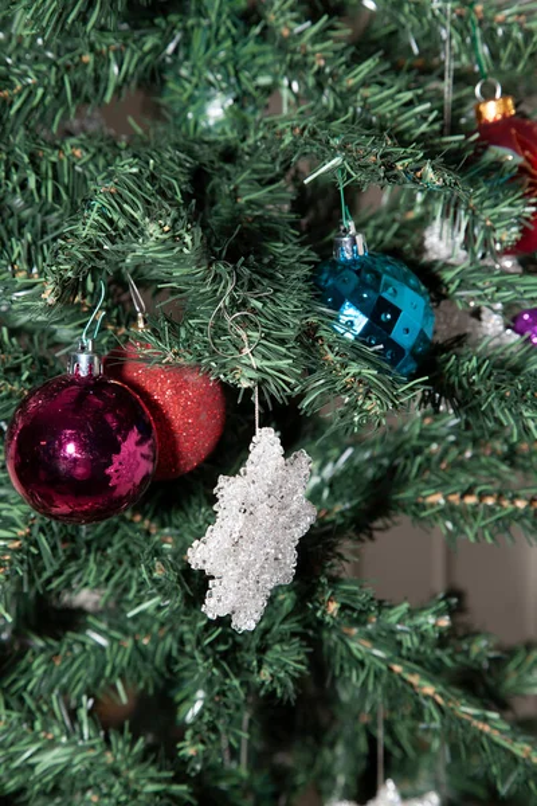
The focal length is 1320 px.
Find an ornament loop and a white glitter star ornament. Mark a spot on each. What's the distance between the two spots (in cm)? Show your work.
Ornament loop: at (91, 319), depth: about 54.6 cm
White glitter star ornament: at (254, 531), depth: about 53.9 cm
Gap across the image: about 11.0 cm
Depth gap = 54.6 - 53.9 = 0.7 cm
Distance = sqrt(gap across the image^2 + depth gap^2) = sqrt(11.0^2 + 0.7^2) = 11.0 cm
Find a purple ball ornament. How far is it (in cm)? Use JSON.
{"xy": [81, 445], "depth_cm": 52.0}
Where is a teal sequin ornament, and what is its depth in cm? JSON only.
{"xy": [377, 301], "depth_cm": 55.6}
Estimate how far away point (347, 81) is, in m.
0.604
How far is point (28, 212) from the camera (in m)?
0.603
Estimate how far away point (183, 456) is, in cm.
56.7
